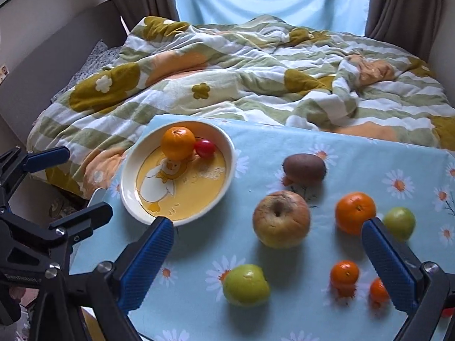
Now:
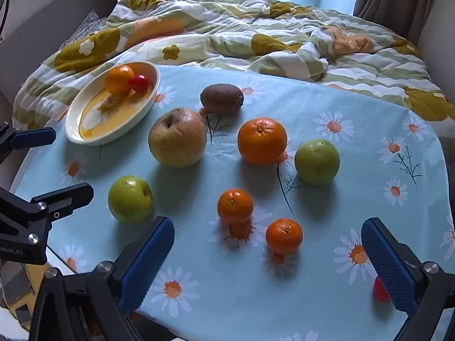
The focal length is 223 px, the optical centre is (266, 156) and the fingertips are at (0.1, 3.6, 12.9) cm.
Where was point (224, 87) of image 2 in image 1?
[309, 159]
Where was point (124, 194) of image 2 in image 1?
[250, 288]
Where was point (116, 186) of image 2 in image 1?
[235, 280]
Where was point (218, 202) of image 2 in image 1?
[330, 274]
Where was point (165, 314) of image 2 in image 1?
out of view
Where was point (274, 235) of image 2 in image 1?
[377, 290]
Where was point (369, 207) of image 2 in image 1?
[430, 252]
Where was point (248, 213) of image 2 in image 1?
[357, 278]
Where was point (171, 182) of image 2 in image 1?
[279, 262]
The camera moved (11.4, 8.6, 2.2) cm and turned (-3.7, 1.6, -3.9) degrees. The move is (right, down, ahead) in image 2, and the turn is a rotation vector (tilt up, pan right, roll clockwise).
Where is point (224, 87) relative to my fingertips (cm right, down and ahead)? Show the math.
In image 1: (309, 159)
Lens distortion: small
Corrected for the turn = (309, 159) rotated by (3.7, -1.6, 3.9) degrees = (303, 147)
Shift in x = 303 − 224 = 79 px
Pixels from centre = 303 − 266 = 37 px
Depth = (focal length × move right − pixels from centre × move ahead) / shift = (223 × 11.4 − 37 × 2.2) / 79 = (2542.2 − 81.4) / 79 = 2460.8 / 79 = 31.1 cm
Right of the camera ≈ -6.2 cm
Down from the camera ≈ -10.2 cm
Offset = (right, down, depth) − fingertips = (-6.2, -10.2, 31.1) − (0.1, 3.6, 12.9) = (-6.3, -13.8, 18.2) cm
If I closed now, would that point be between the fingertips? no
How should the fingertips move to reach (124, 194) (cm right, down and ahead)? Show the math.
In image 1: (250, 288)
Lens distortion: too large to triangulate
Estimated depth ≈ 19.1 cm
Right of the camera ≈ -14.5 cm
Down from the camera ≈ 3.8 cm
Offset = (right, down, depth) − fingertips = (-14.5, 3.8, 19.1) − (0.1, 3.6, 12.9) = (-14.6, 0.2, 6.2) cm
If I closed now, would that point be between the fingertips? no
